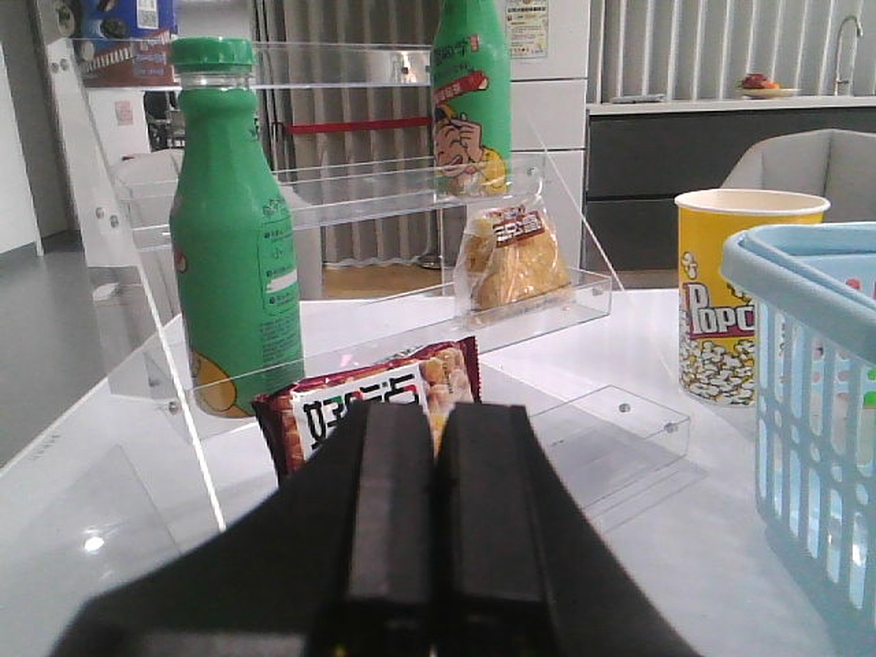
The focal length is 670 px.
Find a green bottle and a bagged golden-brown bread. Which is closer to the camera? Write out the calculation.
Green bottle: at (240, 233), depth: about 35.5 cm
Bagged golden-brown bread: at (513, 262), depth: about 50.5 cm
Comparison: 35.5 < 50.5
Closer to the camera: green bottle
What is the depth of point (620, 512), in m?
0.46
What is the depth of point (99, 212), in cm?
44.9
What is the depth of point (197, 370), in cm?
38.0
